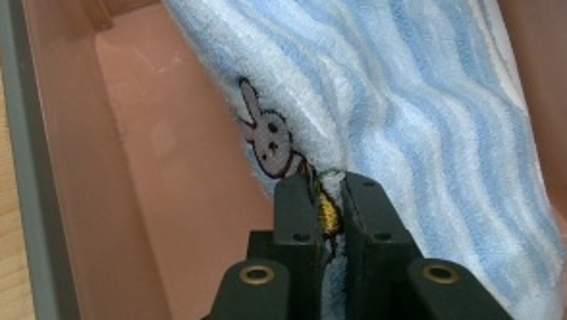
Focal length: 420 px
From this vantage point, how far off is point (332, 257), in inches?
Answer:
3.6 inches from the camera.
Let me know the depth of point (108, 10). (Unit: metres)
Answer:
0.253 metres from the camera.
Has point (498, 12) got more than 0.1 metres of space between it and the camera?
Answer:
yes
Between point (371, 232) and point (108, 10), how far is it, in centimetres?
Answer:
That's roughly 23.4 centimetres.
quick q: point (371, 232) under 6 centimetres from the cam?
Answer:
no
